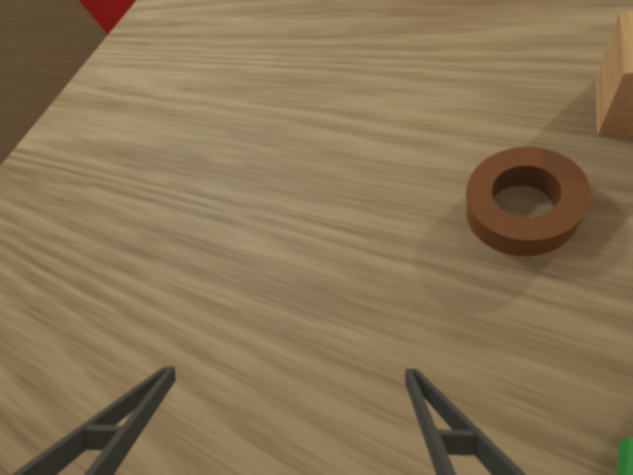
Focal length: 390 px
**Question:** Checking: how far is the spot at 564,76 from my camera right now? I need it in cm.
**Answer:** It's about 25.1 cm away.

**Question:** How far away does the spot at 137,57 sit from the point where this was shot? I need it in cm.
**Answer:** Around 43.3 cm.

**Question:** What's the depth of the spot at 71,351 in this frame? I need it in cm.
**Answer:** It's roughly 27.1 cm from the lens.

